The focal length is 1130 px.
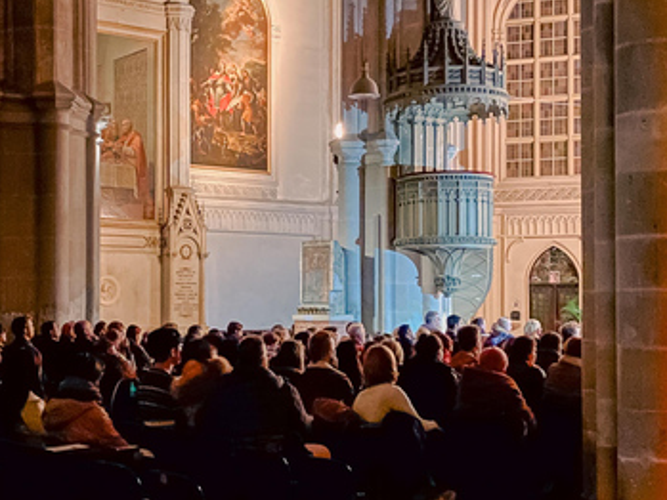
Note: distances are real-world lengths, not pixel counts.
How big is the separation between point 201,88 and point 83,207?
32.8ft

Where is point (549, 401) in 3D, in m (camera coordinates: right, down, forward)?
(1.51, 1.07, 8.15)

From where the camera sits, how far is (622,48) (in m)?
6.56

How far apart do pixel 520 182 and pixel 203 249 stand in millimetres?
8227

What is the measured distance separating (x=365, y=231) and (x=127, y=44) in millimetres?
5953

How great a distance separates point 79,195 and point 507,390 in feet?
19.9

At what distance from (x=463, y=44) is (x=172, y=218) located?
230 inches

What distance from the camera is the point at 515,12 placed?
2584 centimetres

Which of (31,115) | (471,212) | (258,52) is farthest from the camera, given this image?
(258,52)

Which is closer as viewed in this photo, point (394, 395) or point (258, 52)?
point (394, 395)

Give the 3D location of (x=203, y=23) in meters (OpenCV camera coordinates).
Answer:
(-2.52, -4.39, 21.83)

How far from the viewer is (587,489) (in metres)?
7.38

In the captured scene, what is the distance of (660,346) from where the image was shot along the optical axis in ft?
21.0

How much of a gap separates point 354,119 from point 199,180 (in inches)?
139

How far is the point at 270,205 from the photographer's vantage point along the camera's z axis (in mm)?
22528

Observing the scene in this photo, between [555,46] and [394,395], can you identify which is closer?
[394,395]

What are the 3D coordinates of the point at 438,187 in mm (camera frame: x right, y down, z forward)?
(1700, -1015, 18737)

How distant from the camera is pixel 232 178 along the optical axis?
21952 millimetres

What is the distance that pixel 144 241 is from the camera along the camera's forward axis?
19.7 meters

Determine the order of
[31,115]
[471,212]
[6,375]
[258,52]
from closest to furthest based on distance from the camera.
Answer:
1. [6,375]
2. [31,115]
3. [471,212]
4. [258,52]

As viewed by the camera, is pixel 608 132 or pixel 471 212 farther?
pixel 471 212

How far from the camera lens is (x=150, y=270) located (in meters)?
19.7

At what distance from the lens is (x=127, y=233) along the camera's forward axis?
19.4 m
